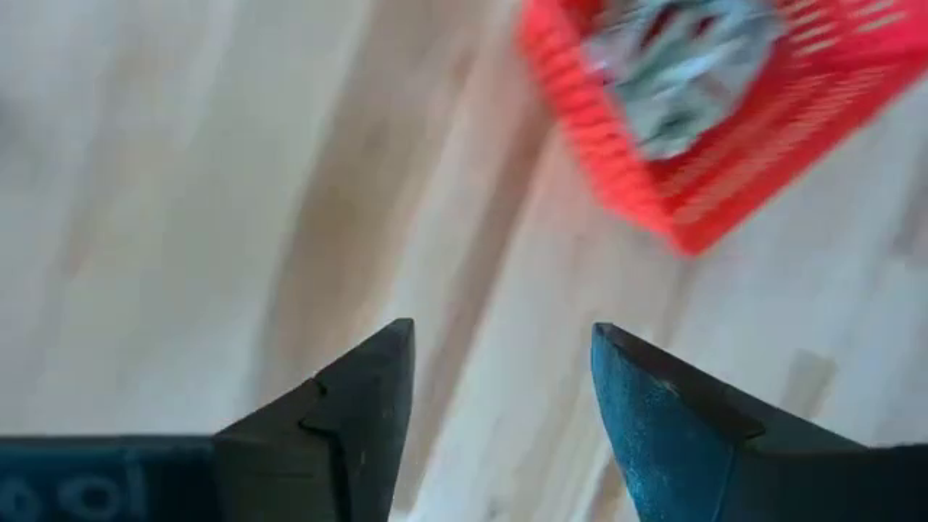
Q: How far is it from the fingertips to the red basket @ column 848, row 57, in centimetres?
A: 22.7 centimetres
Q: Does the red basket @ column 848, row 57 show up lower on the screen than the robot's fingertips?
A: no
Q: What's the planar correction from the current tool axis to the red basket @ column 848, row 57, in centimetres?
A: 16.5 centimetres to the right; 7.2 centimetres up
